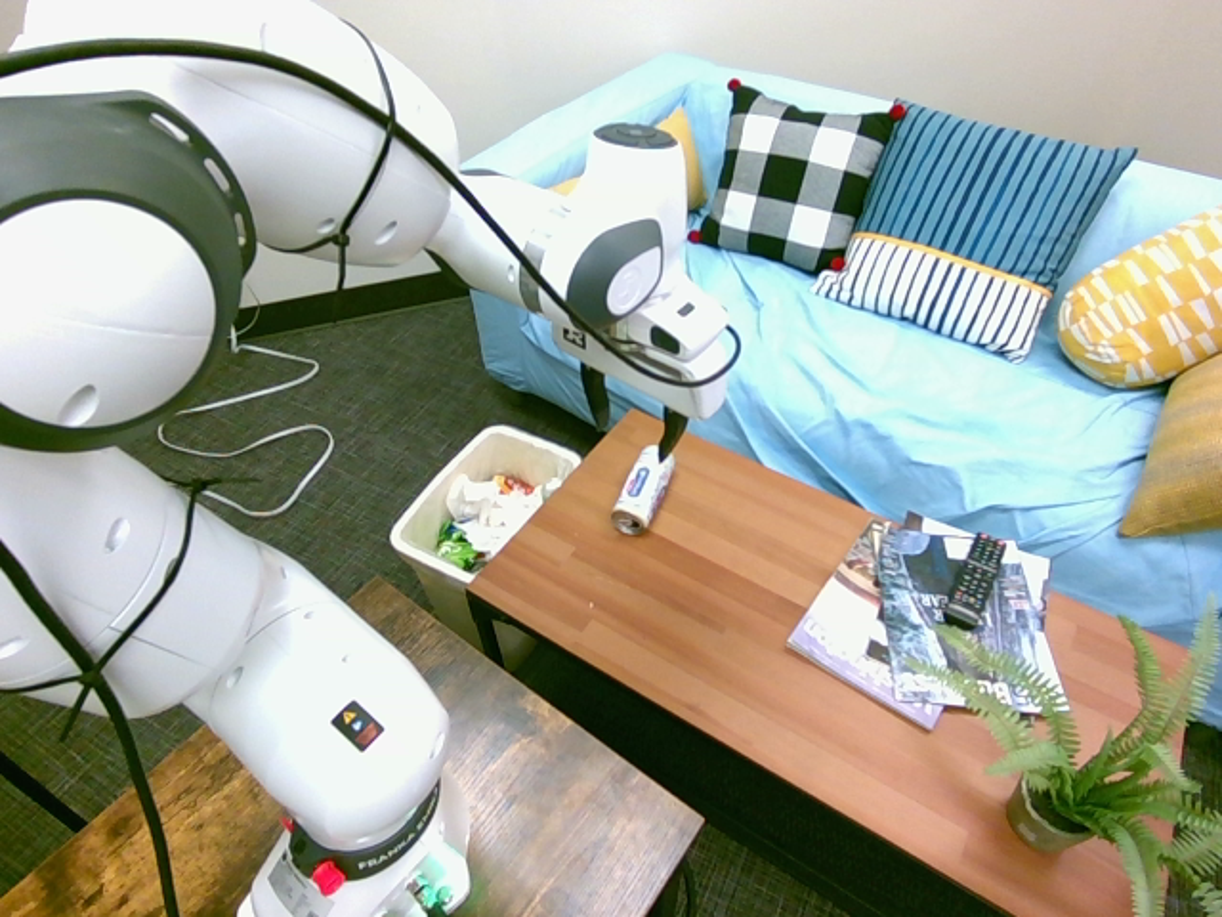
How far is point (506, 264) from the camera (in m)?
0.596
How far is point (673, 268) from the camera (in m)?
0.674
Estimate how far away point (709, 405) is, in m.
0.726
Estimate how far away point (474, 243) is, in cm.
60.4
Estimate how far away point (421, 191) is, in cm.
36.6
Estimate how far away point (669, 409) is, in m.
0.775
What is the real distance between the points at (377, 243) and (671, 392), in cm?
41.2
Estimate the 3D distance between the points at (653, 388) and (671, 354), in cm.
6.6
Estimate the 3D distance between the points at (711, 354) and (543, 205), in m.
0.208
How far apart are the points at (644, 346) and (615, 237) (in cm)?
17.4
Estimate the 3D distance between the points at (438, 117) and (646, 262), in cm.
25.2
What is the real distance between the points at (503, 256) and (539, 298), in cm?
4.3
